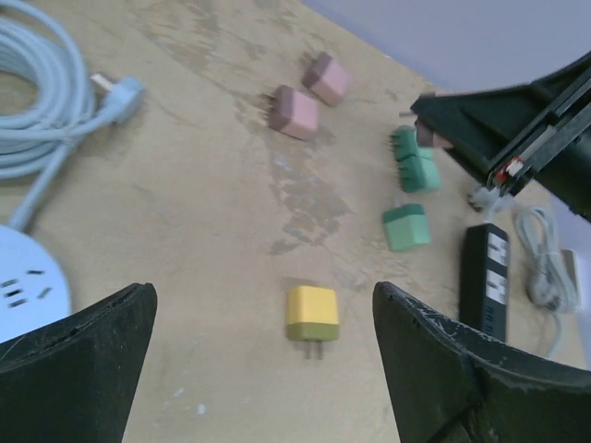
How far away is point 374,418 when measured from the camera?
37.1 centimetres

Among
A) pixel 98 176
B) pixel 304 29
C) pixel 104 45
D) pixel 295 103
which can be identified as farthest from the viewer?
pixel 304 29

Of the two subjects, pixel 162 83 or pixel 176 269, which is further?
pixel 162 83

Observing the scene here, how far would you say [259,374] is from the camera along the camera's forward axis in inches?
12.63

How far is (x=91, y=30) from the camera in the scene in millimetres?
329

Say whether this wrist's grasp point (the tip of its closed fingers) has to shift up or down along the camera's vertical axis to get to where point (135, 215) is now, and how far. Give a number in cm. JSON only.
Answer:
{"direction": "up", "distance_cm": 3.1}

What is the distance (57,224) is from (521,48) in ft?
2.022

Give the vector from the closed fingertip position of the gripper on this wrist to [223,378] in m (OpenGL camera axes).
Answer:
(-0.044, -0.095, -0.156)

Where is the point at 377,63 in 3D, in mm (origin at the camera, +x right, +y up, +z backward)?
(113, 219, -554)

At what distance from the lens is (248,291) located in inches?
13.33

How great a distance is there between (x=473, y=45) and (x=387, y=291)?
1.808 feet

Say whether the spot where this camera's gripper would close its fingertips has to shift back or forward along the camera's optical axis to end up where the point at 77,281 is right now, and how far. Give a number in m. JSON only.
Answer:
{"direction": "forward", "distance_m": 0.120}

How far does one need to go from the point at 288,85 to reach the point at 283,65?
2.33 inches

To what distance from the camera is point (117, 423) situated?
111 mm

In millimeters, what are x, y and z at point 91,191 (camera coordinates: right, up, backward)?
(-152, 22, -290)

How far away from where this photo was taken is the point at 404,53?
576 millimetres

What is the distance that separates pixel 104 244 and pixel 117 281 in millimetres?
29

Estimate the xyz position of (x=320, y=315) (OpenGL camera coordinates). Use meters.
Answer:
(0.021, -0.080, -0.340)

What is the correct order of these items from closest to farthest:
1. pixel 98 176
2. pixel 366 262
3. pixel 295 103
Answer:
pixel 98 176 → pixel 295 103 → pixel 366 262

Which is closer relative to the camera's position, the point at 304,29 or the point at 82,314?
the point at 82,314

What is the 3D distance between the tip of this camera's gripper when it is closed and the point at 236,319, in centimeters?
18.8

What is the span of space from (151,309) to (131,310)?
0.074 ft

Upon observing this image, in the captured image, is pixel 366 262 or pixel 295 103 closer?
pixel 295 103

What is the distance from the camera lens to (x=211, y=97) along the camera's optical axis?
1.238 feet

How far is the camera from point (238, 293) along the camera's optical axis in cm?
33.3

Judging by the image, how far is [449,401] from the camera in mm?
85

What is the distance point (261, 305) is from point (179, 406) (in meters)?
0.102
